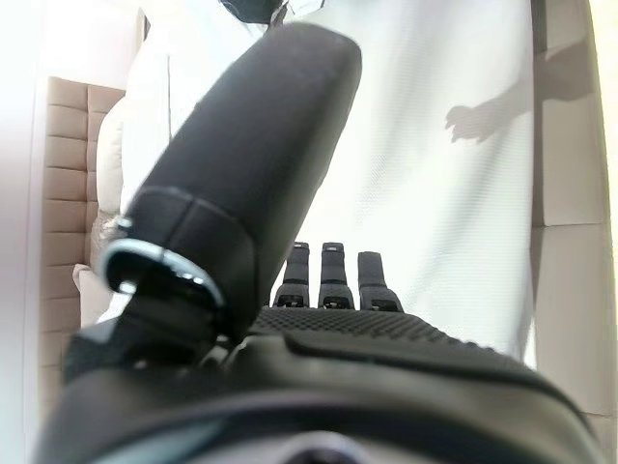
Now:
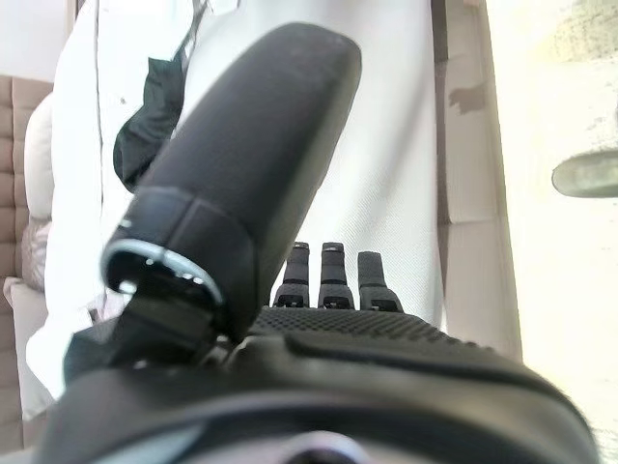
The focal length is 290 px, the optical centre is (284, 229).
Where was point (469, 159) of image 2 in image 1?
[571, 155]
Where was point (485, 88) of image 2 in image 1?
[589, 77]
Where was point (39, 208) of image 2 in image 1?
[107, 202]
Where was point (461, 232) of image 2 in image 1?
[557, 235]
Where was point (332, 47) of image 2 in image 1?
on the gripper
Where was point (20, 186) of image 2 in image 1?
[92, 182]
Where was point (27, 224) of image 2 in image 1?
[96, 217]
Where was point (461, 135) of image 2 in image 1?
[561, 128]
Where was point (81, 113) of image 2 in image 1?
[151, 115]
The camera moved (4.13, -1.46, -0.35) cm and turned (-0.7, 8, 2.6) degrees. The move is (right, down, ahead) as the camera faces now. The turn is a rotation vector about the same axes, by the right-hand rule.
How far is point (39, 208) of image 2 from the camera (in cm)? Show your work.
Match in image 1: (107, 202)
Lens distortion: small
With the camera's turn undone = (107, 202) rotated by (0.7, -8, -2.6) degrees = (44, 205)
Disparity in x = 44 - 39 = 5 px, too small to triangulate
Depth ≈ 173.8 cm
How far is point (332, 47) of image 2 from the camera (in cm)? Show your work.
Match in image 1: it moves with the camera, so can't triangulate
Depth ≈ 7.8 cm
